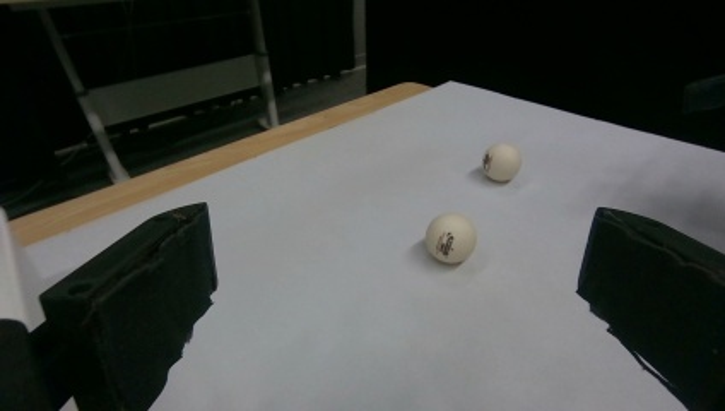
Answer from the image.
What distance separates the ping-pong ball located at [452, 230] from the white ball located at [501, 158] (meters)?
0.139 meters
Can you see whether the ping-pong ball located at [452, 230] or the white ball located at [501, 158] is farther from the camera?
the white ball
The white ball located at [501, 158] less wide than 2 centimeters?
no
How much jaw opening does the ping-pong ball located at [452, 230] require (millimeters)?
38 millimeters
